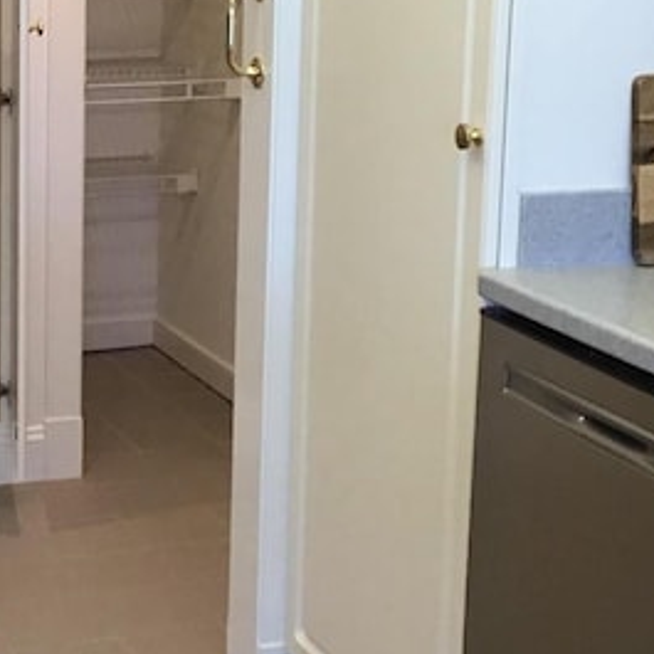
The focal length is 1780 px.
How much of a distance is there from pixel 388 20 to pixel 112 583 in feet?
4.96

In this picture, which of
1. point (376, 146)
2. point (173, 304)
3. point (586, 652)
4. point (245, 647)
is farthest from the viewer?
point (173, 304)

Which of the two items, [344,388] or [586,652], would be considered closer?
[586,652]

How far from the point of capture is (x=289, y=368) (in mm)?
2837

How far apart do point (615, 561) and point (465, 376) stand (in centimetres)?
39

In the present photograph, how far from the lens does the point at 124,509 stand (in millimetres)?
3944

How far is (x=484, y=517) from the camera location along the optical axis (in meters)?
2.30

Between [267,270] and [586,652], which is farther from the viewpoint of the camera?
[267,270]

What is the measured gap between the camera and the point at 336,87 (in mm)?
2637

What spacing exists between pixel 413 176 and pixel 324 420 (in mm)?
480

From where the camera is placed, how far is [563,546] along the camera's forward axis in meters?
2.14

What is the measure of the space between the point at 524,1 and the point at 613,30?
15 centimetres

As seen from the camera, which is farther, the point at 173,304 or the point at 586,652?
the point at 173,304

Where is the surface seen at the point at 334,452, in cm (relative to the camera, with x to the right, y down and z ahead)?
(1, 19, 273)

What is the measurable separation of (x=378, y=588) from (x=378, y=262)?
477 mm

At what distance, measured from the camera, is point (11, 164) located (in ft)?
12.8

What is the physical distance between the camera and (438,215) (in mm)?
2395

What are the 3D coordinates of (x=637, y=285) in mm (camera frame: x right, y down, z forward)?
(386, -54, 2265)

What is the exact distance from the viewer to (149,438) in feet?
14.6

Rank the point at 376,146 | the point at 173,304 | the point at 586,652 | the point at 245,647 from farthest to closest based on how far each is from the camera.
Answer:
the point at 173,304 → the point at 245,647 → the point at 376,146 → the point at 586,652

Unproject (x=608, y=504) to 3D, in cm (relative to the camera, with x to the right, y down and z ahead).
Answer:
(31, 20, 205)

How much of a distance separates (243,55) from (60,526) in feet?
4.57

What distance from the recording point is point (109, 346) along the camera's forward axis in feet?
17.4
